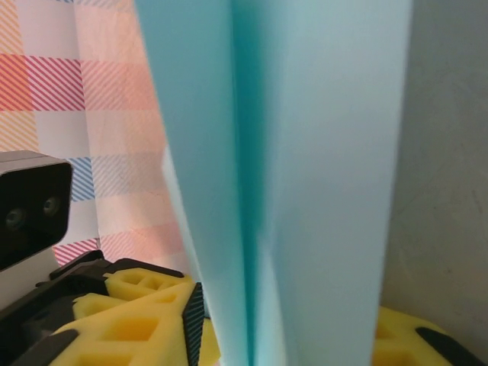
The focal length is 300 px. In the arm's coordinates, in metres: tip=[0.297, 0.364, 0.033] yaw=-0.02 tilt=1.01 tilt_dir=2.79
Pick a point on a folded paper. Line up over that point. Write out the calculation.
Folded paper: pixel (320, 152)
Going straight down, the gripper lands at: (247, 296)
Error right in the image ≈ 0.022 m
Error up in the image ≈ 0.045 m
Image right, in the arm's axes = (cos(yaw), sin(yaw)) = (cos(-0.02), sin(-0.02)) = (1.000, -0.020)
Image up, in the arm's axes = (-sin(yaw), cos(yaw)) = (0.020, 1.000)
Move = error right * image right + error up * image up = 0.022 * (1.000, -0.020) + 0.045 * (0.020, 1.000) = (0.023, 0.045) m
New position = tip + move = (0.297, 0.364) + (0.023, 0.045) = (0.320, 0.409) m
Length of the move = sqrt(0.023^2 + 0.045^2) = 0.051 m
Lined up before moving (within 0.02 m)? 0.051 >= 0.02, so no
